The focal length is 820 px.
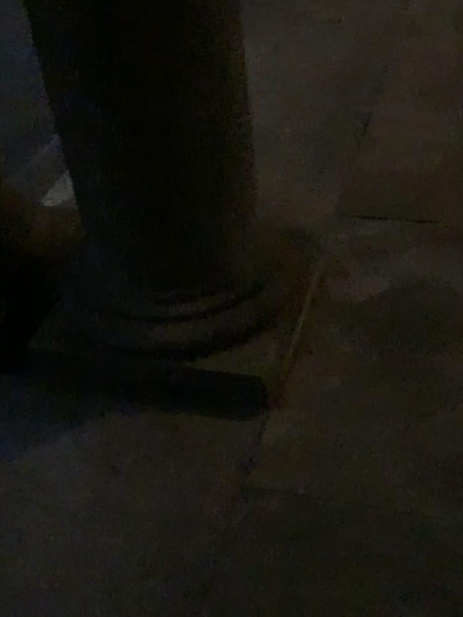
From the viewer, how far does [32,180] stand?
101 inches

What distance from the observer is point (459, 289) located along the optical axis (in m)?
2.09

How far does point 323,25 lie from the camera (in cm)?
360

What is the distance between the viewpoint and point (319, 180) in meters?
2.57

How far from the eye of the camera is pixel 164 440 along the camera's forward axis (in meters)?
1.82

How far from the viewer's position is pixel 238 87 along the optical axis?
1649mm

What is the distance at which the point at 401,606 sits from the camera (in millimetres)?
1450

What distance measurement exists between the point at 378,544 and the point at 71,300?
0.92 meters

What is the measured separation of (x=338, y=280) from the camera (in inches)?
85.2

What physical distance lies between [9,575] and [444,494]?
0.84m

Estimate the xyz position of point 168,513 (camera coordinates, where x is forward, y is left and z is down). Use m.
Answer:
(1.66, 0.12, 0.40)

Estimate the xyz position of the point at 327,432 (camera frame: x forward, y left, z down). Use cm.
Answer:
(177, -21, 26)

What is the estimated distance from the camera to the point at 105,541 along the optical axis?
5.33ft

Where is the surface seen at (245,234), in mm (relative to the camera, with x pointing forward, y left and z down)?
(1858, -33, -168)
